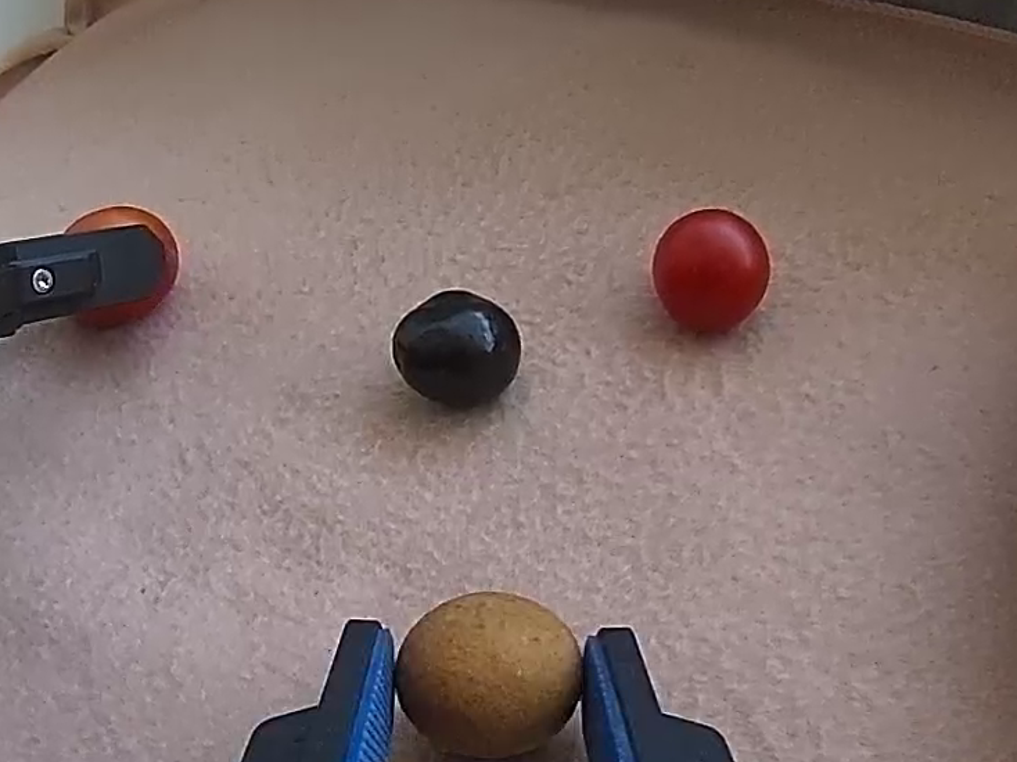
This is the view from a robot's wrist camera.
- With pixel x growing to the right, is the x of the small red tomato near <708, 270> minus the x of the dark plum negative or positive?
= positive
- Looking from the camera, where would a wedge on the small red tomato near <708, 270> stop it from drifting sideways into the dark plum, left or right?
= left
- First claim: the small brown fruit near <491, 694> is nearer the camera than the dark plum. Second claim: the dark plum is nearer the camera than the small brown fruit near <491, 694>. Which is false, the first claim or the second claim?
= the second claim
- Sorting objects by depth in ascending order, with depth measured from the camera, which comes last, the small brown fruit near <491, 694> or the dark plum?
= the dark plum
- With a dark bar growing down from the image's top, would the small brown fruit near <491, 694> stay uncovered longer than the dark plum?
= yes
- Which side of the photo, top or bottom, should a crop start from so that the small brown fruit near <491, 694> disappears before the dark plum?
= bottom
